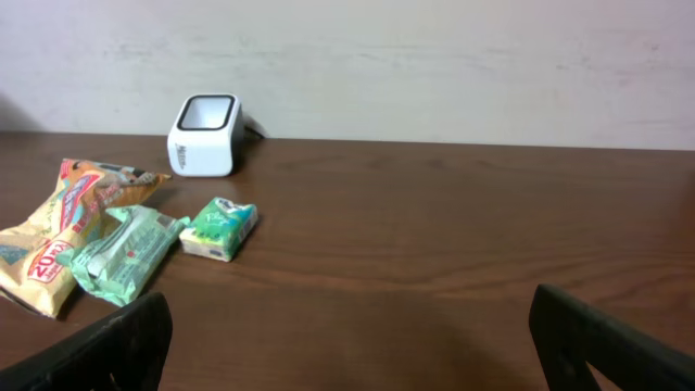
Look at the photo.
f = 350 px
### How far past the fingertips, in the pointing direction, is the green packet at pixel column 112, row 265? In mm, please. Leave out the unit.
174

### In the left-right direction, how far is the green packet at pixel column 112, row 265 from the fingers? In mm, please. Leave out the unit. Count left as positive.
200

